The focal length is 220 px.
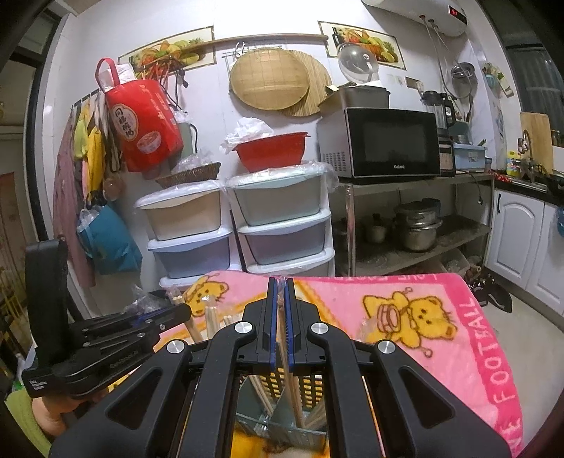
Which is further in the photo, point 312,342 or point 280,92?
point 280,92

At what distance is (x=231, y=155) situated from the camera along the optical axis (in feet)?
3.124

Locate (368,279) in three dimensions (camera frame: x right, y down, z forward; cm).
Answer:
(24.1, 12.9, 54.2)

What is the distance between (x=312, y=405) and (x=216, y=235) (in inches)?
24.19

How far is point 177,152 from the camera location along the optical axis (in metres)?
0.823

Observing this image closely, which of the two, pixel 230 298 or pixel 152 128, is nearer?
pixel 230 298

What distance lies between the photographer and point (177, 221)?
709 mm

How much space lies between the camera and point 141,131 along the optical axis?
650 mm

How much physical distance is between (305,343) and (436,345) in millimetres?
384

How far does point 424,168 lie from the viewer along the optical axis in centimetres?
67.1

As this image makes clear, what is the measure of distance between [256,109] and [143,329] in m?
1.023

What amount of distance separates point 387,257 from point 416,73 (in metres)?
1.264

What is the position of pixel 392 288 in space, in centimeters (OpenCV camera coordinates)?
(28.2, 14.3, 47.9)

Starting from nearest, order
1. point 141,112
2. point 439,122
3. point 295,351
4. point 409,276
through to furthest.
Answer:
point 295,351
point 409,276
point 141,112
point 439,122

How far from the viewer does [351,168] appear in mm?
718

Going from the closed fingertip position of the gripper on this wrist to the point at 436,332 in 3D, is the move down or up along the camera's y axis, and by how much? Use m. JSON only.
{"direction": "down", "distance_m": 0.161}

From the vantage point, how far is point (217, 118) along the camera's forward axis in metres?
0.899

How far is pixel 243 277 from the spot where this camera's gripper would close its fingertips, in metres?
0.546

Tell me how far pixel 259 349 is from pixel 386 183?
783mm

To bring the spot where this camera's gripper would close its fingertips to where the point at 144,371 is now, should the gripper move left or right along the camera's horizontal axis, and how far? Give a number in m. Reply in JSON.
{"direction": "left", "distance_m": 0.047}

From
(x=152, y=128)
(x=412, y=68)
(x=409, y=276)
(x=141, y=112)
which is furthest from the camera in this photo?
(x=412, y=68)

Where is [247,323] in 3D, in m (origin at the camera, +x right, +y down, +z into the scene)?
(-0.013, 0.037, 0.082)

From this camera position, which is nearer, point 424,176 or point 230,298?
point 230,298

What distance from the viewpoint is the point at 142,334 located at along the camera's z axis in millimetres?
124

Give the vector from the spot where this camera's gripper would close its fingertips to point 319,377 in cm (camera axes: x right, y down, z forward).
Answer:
(4.3, 12.8, 7.1)

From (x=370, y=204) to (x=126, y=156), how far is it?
1.251 m

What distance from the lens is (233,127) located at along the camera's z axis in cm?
92.5
